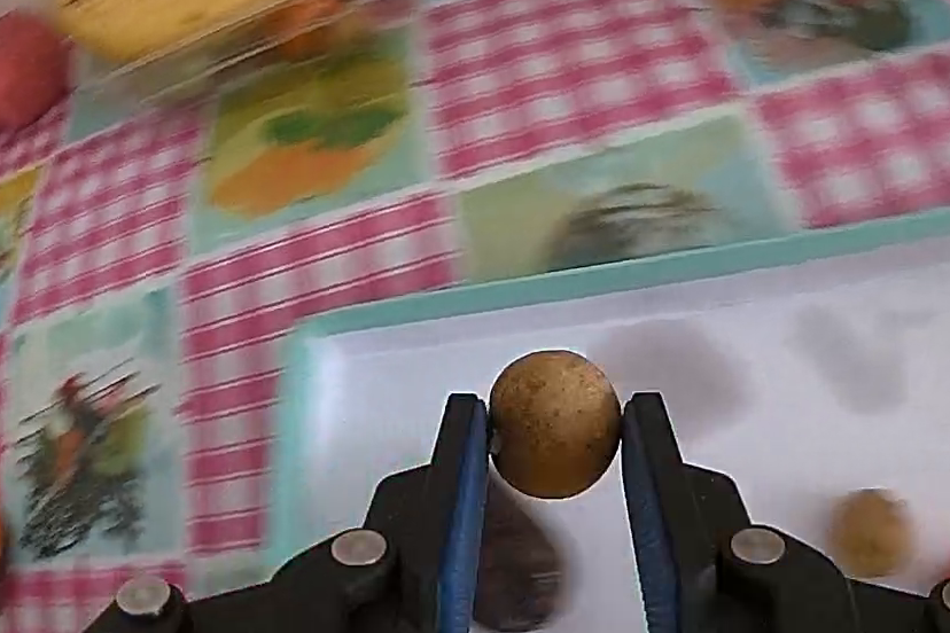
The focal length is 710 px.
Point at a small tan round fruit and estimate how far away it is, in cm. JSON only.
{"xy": [552, 400], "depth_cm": 11.8}
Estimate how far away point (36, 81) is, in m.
0.36
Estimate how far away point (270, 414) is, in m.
0.24
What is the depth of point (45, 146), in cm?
36.6
